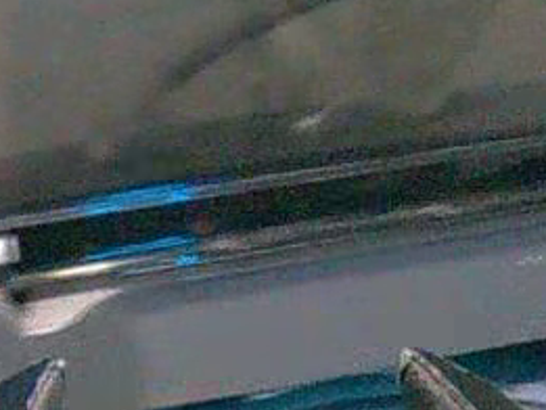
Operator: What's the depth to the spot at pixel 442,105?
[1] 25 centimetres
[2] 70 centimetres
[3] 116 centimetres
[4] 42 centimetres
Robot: 4
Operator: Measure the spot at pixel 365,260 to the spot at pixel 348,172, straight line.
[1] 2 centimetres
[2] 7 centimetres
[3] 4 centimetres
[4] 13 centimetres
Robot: 3
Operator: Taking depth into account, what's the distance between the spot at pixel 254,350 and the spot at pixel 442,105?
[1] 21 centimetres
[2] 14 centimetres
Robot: 2
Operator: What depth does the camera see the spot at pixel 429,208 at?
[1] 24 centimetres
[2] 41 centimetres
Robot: 2
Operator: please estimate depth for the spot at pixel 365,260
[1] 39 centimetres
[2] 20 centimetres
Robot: 1
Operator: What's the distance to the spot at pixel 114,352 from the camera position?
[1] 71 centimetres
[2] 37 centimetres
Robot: 2
